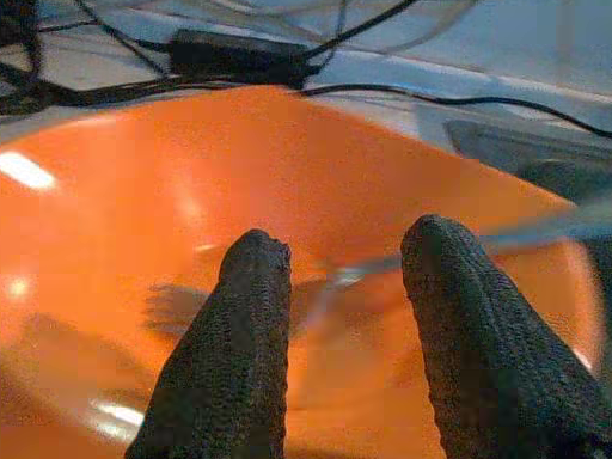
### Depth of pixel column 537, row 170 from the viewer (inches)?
around 17 inches

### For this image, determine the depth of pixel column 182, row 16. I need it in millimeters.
around 466 millimeters

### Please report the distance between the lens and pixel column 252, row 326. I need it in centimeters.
around 7 centimeters

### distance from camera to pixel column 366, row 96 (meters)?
around 0.48 meters

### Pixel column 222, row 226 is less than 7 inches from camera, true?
no

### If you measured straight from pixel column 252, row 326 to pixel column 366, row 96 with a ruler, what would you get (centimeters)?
around 44 centimeters

